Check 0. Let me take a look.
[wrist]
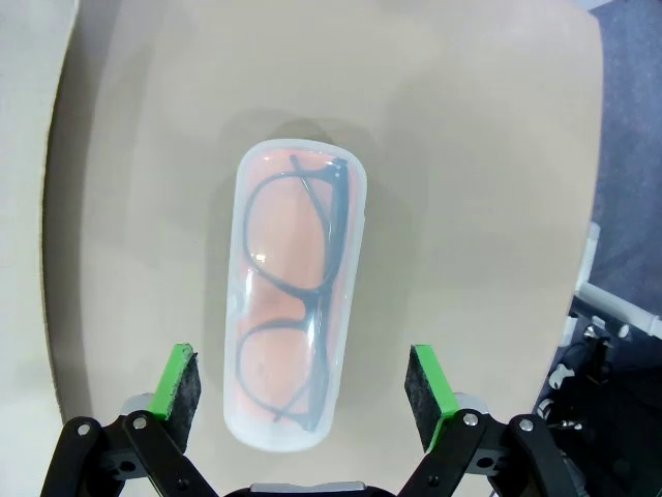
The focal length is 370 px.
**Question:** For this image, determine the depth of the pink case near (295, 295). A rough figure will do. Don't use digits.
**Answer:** twenty centimetres

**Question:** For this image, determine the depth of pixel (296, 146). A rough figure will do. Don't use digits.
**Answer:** eighteen centimetres

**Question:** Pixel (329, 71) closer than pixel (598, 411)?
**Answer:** yes

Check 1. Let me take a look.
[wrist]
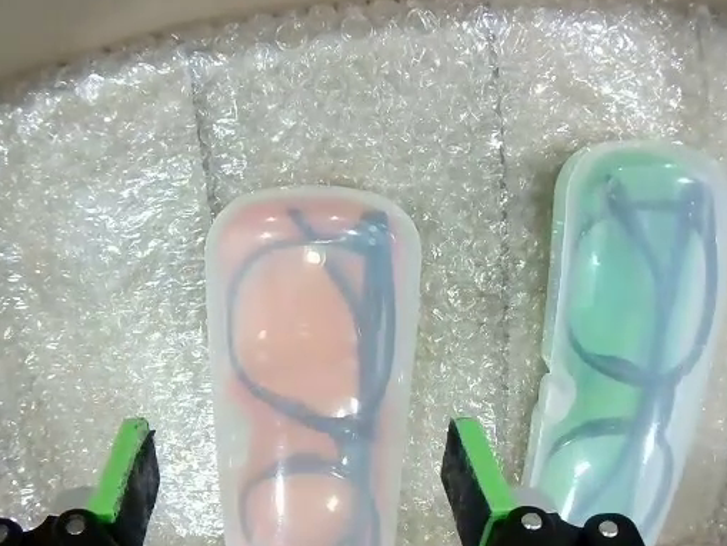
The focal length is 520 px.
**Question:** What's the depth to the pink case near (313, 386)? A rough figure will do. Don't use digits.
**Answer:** sixteen centimetres

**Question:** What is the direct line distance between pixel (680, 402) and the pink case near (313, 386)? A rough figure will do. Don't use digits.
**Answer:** twelve centimetres

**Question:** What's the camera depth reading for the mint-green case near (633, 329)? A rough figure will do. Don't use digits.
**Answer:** fourteen centimetres

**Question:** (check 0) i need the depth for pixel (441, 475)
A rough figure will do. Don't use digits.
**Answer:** seven centimetres

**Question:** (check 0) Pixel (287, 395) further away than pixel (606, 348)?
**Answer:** no

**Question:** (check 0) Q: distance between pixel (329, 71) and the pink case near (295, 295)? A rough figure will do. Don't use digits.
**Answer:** twelve centimetres

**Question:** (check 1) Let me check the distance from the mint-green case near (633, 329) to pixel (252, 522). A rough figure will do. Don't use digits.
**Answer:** fifteen centimetres

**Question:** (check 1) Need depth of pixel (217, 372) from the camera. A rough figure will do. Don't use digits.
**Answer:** seventeen centimetres

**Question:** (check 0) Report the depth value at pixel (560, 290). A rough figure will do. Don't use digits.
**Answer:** twenty-two centimetres

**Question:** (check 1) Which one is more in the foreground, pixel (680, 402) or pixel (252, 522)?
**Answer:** pixel (680, 402)

